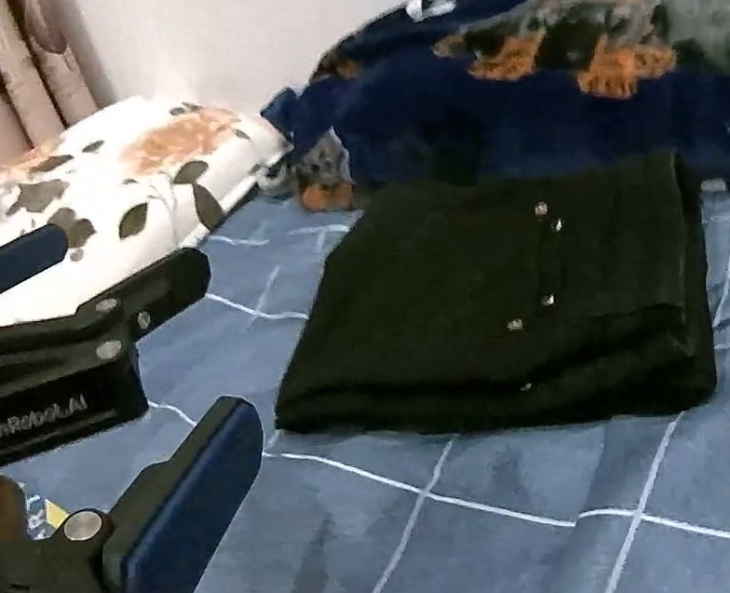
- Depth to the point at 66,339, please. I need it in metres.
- About 0.139 m from the camera.
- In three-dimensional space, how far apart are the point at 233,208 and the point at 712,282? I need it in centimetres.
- About 55.4 cm.
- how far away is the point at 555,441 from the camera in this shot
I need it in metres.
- The depth is 0.280 m.
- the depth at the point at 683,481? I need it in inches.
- It's about 8.8 in away.
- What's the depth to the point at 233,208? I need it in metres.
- Roughly 0.700 m.
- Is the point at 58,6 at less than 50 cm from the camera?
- No
